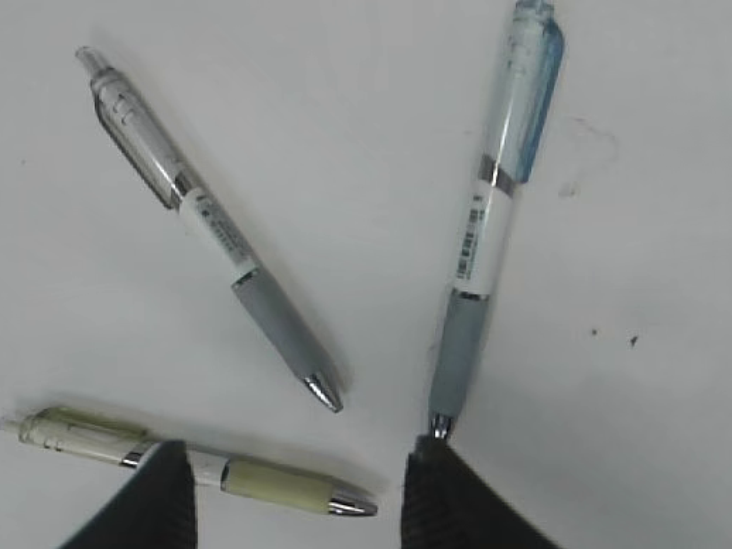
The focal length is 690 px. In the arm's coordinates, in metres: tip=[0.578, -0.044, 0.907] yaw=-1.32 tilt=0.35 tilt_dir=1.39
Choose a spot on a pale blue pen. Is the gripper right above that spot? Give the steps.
Pale blue pen: pixel (532, 60)
Going straight down, the gripper lands at: (397, 294)
Error right in the picture ≈ 0.036 m
Error up in the picture ≈ 0.070 m
Picture right, in the arm's axes = (cos(yaw), sin(yaw)) = (cos(-1.32), sin(-1.32)) = (0.248, -0.969)
Picture up, in the arm's axes = (-sin(yaw), cos(yaw)) = (0.969, 0.248)
Move = error right × picture right + error up × picture up = 0.036 × (0.248, -0.969) + 0.070 × (0.969, 0.248) = (0.077, -0.018) m
New position = tip + move = (0.578, -0.044) + (0.077, -0.018) = (0.655, -0.062) m
Length of the move = √(0.077² + (-0.018)²) = 0.079 m
Lined up (within 0.02 m)? 0.079 ≥ 0.02, so no
